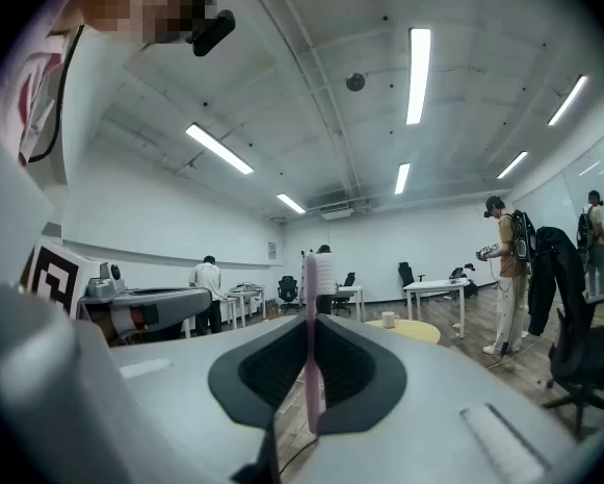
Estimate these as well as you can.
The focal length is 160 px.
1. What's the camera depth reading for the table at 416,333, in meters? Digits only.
0.69
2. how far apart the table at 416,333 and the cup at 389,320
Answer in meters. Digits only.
0.19
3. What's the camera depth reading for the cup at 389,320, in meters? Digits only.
0.86
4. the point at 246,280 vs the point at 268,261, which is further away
point at 268,261
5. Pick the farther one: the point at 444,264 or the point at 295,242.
point at 295,242
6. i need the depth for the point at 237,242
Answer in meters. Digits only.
3.86
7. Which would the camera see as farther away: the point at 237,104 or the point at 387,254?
point at 387,254
